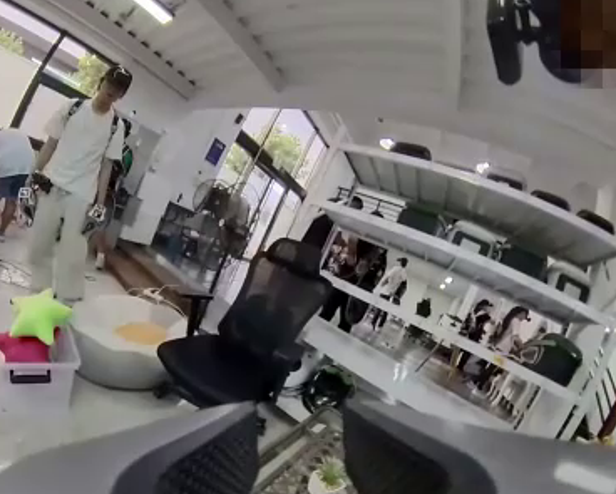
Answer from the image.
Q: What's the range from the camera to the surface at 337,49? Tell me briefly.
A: Looks like 200 centimeters.
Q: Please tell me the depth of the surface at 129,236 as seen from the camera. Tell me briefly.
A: Around 314 centimeters.
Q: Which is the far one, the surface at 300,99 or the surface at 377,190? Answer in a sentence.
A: The farther one is the surface at 300,99.
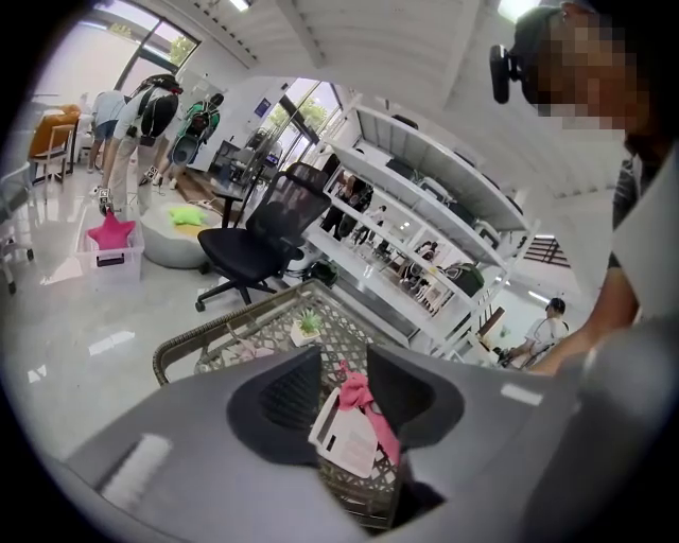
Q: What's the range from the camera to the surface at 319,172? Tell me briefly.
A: Looks like 109 centimeters.
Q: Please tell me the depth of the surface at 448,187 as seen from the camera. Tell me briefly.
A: Around 139 centimeters.
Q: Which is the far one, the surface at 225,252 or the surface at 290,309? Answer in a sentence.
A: The farther one is the surface at 225,252.
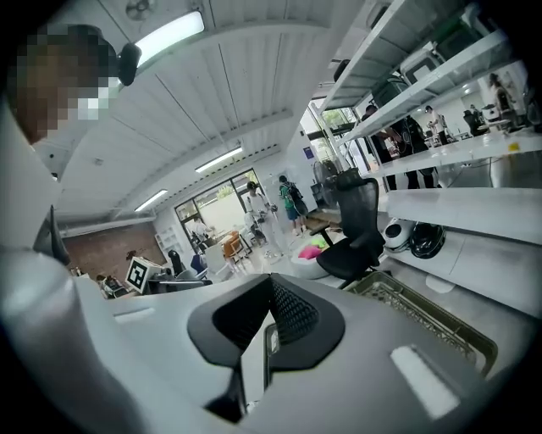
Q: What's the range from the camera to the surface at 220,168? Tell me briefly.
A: Looks like 403 centimeters.
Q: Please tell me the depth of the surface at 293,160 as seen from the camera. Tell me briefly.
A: Around 429 centimeters.
